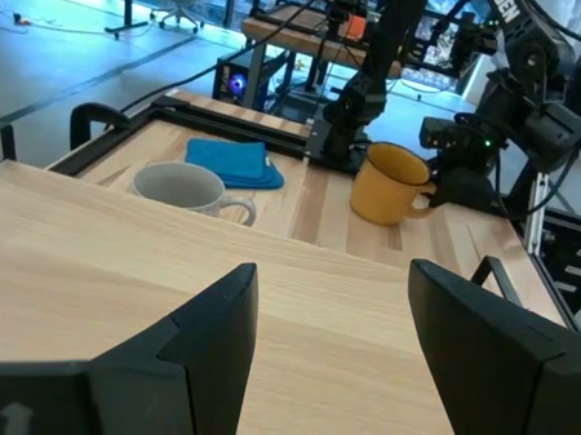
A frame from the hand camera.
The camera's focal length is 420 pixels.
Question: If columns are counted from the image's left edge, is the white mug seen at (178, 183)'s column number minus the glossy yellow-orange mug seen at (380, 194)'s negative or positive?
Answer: Negative.

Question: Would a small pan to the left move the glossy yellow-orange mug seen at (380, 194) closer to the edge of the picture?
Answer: Yes.

